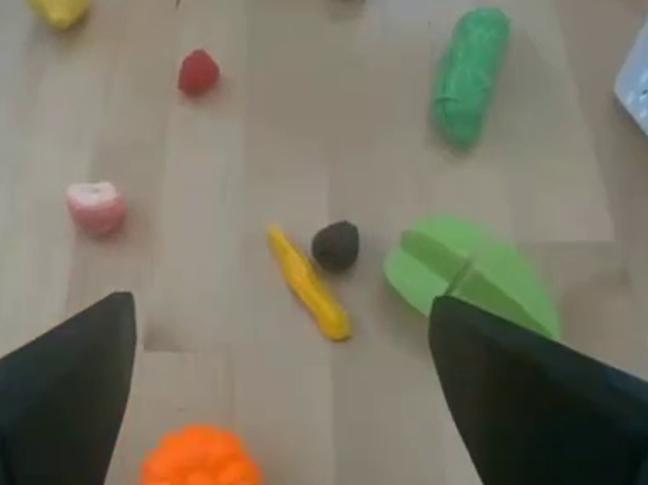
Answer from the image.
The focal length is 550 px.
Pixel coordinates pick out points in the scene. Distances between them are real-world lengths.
range point x=401, y=51 to point x=347, y=256: 14.8 cm
depth reading for point x=474, y=100: 30.1 cm
Distance (point x=474, y=100, point x=549, y=274): 9.6 cm
farther object (point x=93, y=193 | point x=357, y=127): Point x=357, y=127
point x=549, y=274 z distance from camera: 28.7 cm
foreground pick, point x=347, y=256 vs point x=401, y=51: Point x=347, y=256
